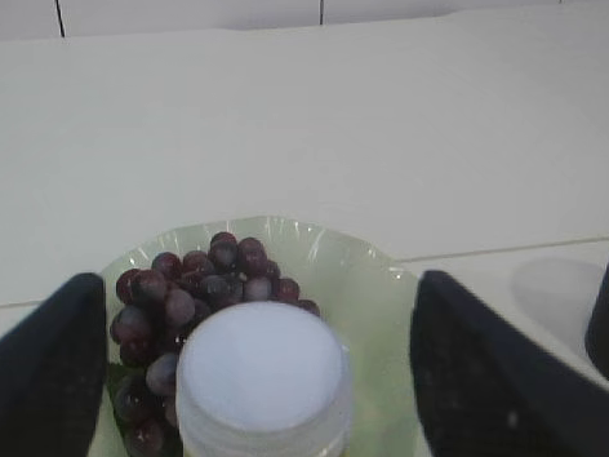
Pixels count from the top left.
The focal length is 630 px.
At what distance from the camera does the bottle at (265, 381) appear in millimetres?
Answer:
140
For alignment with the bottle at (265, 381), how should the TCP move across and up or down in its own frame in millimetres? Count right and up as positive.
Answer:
[2, -25]
